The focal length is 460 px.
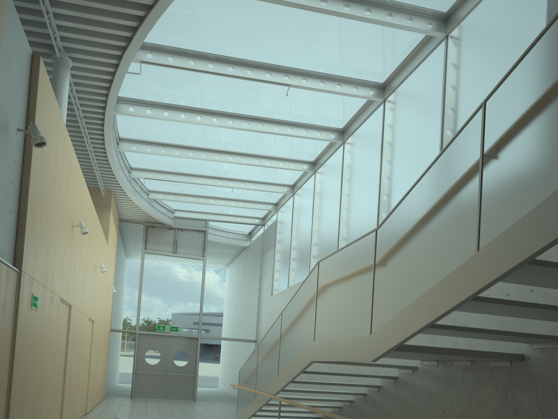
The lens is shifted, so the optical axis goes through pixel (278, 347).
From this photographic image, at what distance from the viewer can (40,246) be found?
492 cm

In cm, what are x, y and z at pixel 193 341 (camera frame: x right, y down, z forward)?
(-283, -23, 1538)

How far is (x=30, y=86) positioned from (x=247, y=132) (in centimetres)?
582

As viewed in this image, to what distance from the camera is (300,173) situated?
38.9ft

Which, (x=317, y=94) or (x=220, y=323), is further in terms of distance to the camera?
(x=220, y=323)

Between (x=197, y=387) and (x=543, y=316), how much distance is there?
12.7 metres

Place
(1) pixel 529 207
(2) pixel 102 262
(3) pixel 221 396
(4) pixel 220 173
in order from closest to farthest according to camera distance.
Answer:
(1) pixel 529 207
(2) pixel 102 262
(4) pixel 220 173
(3) pixel 221 396

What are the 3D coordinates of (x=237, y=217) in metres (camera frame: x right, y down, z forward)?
(-1.42, -4.46, 15.80)

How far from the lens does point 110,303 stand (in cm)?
1372

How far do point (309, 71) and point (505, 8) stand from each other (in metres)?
3.09

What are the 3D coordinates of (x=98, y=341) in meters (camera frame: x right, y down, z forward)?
(-4.43, -0.17, 11.38)

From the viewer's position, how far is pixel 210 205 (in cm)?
1468

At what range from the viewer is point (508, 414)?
4.64 meters

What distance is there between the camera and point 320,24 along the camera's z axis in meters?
6.33

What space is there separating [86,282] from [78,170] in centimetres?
228

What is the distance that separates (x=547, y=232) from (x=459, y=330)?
1.38 m

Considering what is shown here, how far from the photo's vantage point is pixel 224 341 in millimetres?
15608

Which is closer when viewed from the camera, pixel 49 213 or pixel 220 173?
pixel 49 213

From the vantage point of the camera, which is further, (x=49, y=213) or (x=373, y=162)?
(x=373, y=162)

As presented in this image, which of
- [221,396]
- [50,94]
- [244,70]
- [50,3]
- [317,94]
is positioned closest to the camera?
[50,94]

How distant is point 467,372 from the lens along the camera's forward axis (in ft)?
17.3

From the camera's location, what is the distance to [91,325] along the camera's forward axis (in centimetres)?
992

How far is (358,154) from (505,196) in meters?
6.63
